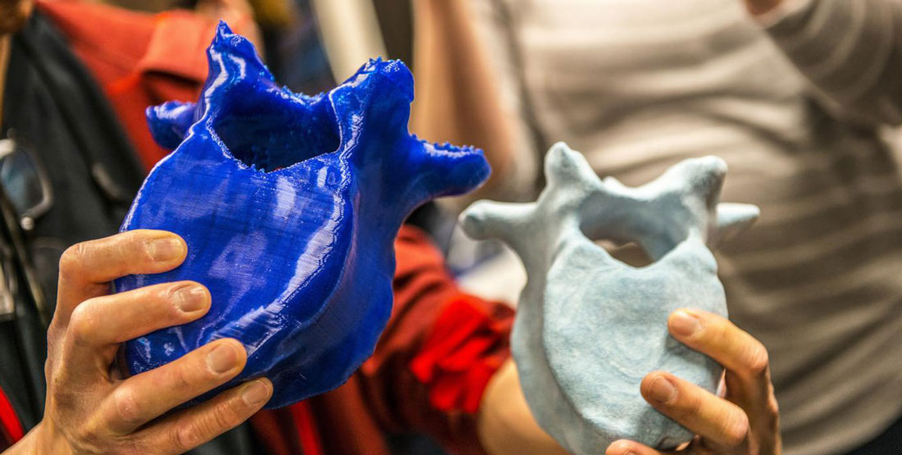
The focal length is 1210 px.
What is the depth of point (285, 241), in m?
0.42
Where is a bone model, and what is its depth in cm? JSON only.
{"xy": [289, 216], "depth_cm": 42.5}
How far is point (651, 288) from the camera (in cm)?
46.9
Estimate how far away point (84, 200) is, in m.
0.56
